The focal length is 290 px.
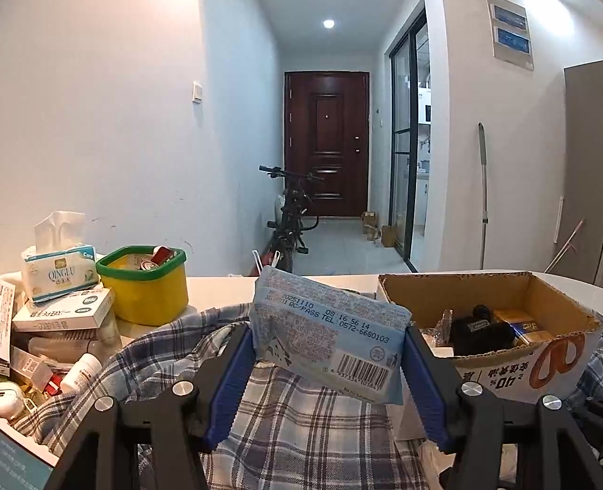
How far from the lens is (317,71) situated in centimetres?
360.6

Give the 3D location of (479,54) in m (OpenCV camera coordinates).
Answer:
(0.980, -1.112, 1.151)

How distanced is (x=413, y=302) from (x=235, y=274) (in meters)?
1.671

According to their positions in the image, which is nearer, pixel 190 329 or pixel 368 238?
pixel 190 329

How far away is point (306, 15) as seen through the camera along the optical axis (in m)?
2.280

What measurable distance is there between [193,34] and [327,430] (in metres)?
1.452

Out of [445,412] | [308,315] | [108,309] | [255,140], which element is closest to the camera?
[445,412]

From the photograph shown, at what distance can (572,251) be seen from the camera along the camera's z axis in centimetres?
122.9

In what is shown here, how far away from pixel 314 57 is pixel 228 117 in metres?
2.752

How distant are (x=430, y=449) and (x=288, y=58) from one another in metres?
4.404

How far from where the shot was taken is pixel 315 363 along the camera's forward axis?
105 millimetres

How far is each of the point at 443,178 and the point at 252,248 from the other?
150.9cm

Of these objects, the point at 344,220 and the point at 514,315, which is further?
the point at 344,220

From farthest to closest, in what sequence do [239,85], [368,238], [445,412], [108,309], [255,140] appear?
[368,238]
[255,140]
[239,85]
[108,309]
[445,412]

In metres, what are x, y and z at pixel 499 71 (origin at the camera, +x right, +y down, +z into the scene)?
(1.115, -1.033, 1.163)

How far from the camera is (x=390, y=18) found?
2161 mm

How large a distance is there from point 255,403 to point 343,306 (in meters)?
0.193

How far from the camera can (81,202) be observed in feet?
1.812

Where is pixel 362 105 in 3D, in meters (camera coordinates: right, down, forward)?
(0.827, -1.990, 3.709)

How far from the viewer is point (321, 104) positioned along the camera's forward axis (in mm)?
3755

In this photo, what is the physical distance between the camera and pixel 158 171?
92.4 cm

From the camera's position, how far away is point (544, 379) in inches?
6.45

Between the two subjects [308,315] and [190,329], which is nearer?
[308,315]
